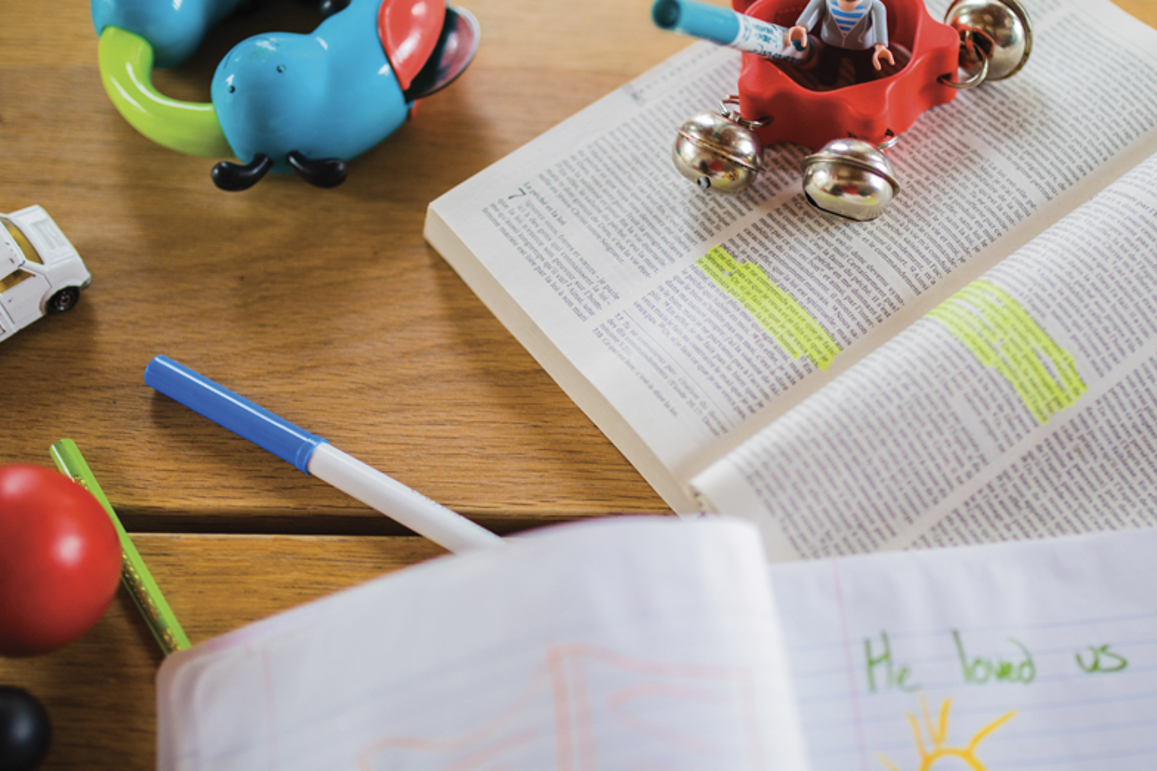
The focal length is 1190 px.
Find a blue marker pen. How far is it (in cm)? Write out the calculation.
Location: (316, 458)
Edge pixels: (147, 365), (494, 547)
Span in pixels = √((494 - 147)² + (547 - 365)²) = 392 px
Physical span ≈ 9.5 cm
Depth = focal length × physical span / span in pixels = 1190 × 9.5 / 392 = 28.8 cm
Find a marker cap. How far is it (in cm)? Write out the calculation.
Location: (232, 411)
Edge pixels: (147, 364), (309, 454)
Span in pixels = √((309 - 147)² + (454 - 364)²) = 185 px
Physical span ≈ 4.6 cm
Depth = focal length × physical span / span in pixels = 1190 × 4.6 / 185 = 29.6 cm
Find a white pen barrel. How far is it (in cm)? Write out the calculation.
Location: (398, 502)
Edge pixels: (312, 455), (494, 547)
Span in pixels = √((494 - 312)² + (547 - 455)²) = 204 px
Physical span ≈ 4.9 cm
Depth = focal length × physical span / span in pixels = 1190 × 4.9 / 204 = 28.6 cm
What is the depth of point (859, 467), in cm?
28.4
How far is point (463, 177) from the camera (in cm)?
34.0
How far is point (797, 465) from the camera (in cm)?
28.2
